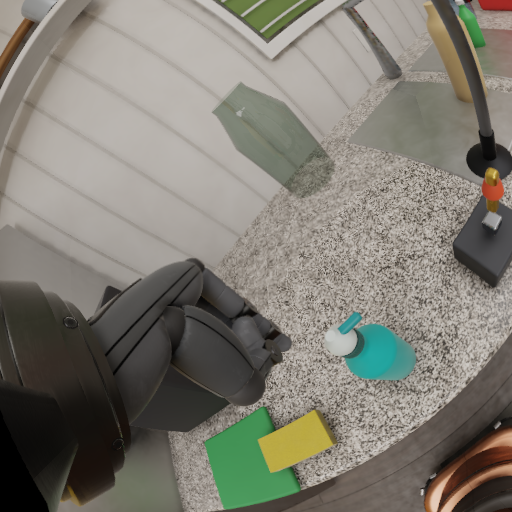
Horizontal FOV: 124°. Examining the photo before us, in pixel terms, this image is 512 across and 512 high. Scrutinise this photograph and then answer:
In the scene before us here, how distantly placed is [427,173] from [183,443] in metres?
1.045

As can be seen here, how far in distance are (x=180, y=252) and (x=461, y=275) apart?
1200mm

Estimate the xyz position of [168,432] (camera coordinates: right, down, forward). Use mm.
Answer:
(-327, 660, 669)

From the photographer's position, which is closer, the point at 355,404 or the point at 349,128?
the point at 355,404

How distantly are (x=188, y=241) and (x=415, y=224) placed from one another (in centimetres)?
105.9

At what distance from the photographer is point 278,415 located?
0.433 m

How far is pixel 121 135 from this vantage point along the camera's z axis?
2.737 ft

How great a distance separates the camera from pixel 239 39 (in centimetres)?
75.2

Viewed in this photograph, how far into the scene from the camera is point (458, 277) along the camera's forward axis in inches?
11.77

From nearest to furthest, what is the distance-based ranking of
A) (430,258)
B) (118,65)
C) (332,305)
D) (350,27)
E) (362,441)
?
1. (362,441)
2. (430,258)
3. (332,305)
4. (118,65)
5. (350,27)

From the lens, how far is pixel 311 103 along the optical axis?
3.332 feet

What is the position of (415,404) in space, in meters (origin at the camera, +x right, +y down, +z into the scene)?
(0.252, 0.235, 0.262)

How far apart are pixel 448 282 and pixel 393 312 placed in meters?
0.116

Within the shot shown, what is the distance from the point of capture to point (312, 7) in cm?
70.4

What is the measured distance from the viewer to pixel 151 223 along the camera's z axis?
1.096m

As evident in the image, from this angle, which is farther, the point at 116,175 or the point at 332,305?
the point at 116,175

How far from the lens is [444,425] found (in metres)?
0.658

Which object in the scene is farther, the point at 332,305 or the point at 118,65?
the point at 118,65

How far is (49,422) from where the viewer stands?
15mm

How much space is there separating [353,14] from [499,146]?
0.659 meters

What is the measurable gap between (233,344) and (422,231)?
0.464 meters

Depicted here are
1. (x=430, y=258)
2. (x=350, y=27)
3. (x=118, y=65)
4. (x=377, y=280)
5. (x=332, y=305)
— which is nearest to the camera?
(x=430, y=258)

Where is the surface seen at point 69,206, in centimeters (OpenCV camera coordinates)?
(-91.8, -24.4, 89.3)
